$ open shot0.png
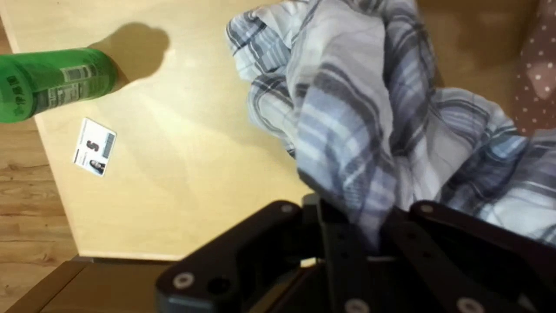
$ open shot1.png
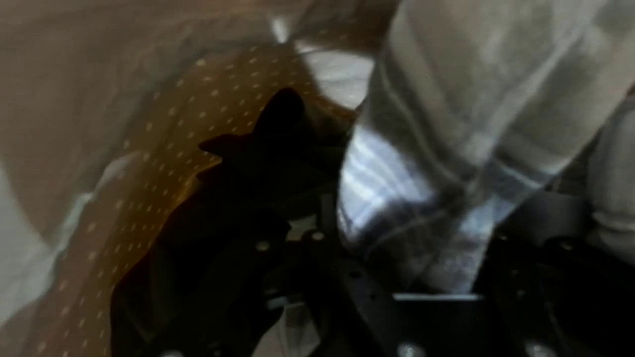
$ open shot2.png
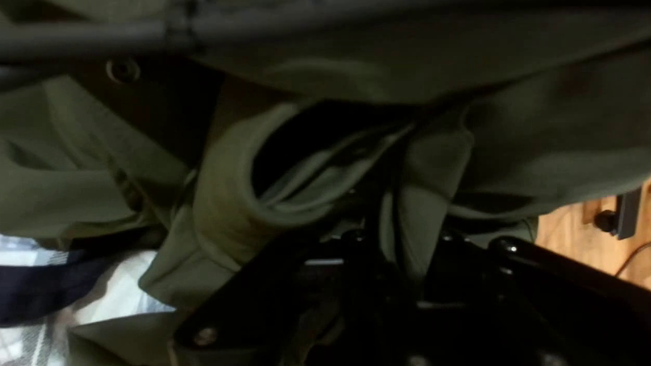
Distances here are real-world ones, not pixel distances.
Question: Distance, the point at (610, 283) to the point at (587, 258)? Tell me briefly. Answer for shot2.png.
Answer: That's roughly 1310 mm.

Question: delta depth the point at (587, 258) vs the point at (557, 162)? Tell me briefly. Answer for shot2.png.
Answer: Just about 1059 mm.

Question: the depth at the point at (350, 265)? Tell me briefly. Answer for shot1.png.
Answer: It's roughly 100 mm from the lens.

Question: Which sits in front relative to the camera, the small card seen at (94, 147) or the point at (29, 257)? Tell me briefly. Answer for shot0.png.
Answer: I'd say the small card seen at (94, 147).

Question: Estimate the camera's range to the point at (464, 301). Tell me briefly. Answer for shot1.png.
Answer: It's about 95 mm away.

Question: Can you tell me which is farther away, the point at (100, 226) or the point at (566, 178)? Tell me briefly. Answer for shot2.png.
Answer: Farther: the point at (100, 226)

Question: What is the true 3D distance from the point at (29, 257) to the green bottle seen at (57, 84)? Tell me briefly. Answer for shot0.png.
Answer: My estimate is 1264 mm.

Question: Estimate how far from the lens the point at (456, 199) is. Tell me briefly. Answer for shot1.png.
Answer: That's 110 mm.

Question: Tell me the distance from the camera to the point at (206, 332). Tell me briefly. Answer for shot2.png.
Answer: The camera is 85 mm from the point at (206, 332).

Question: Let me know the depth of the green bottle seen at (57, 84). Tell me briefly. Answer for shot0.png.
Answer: 351 mm, roughly.

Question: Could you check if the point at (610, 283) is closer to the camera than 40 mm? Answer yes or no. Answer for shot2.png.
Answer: No.

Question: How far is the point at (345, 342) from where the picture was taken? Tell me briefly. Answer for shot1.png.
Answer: About 81 mm.

